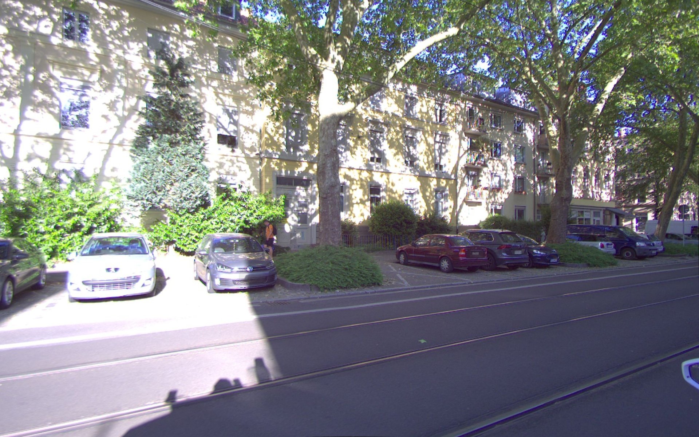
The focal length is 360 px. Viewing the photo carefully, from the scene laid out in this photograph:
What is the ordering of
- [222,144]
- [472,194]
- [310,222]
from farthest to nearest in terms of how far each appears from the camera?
1. [472,194]
2. [310,222]
3. [222,144]

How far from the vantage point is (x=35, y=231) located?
44.0ft

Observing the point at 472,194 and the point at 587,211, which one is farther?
the point at 587,211

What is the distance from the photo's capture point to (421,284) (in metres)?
10.7

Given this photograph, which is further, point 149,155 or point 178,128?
point 178,128

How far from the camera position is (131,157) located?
1503cm

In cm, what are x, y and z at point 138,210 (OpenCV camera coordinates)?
(-1078, -52, 1813)

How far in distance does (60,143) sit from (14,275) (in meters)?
11.7

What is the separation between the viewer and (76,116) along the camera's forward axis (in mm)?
20951

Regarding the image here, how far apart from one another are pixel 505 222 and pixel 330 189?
20529 mm

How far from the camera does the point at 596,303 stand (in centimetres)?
718

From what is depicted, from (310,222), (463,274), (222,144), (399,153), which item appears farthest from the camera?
(399,153)

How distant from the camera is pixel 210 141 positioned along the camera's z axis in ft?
65.7

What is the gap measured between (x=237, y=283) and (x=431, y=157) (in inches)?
891

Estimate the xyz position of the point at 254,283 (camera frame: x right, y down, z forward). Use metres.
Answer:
(-2.48, 1.51, 9.08)

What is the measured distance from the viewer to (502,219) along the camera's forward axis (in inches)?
1105

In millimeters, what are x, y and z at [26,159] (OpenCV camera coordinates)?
(-14481, -2620, 15906)

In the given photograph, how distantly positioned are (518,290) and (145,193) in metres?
14.2

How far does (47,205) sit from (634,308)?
17846mm

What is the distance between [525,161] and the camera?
115ft

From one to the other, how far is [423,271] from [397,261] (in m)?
3.33

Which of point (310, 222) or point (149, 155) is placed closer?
point (149, 155)

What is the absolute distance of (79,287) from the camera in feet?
24.6
